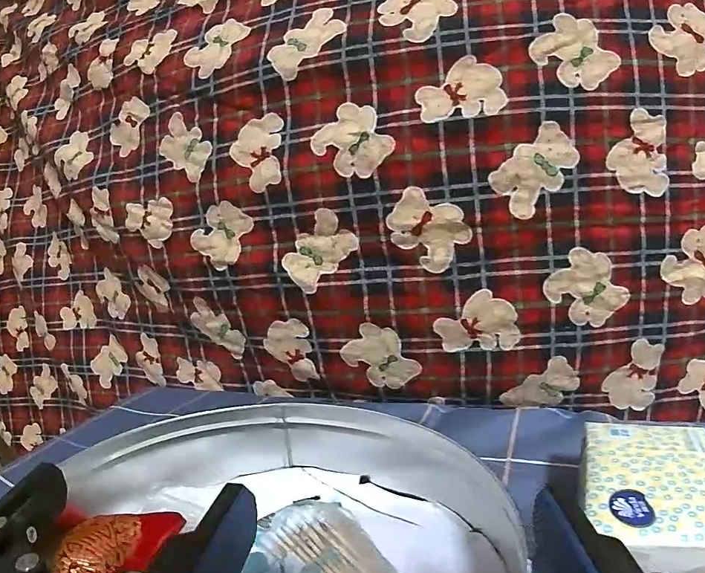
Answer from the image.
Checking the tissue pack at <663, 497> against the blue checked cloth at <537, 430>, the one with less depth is the tissue pack.
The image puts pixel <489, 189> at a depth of 36.5 cm.
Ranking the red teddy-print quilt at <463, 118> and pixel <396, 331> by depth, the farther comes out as pixel <396, 331>.
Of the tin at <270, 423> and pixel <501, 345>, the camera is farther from pixel <501, 345>.
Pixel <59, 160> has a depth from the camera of 51.4 cm.
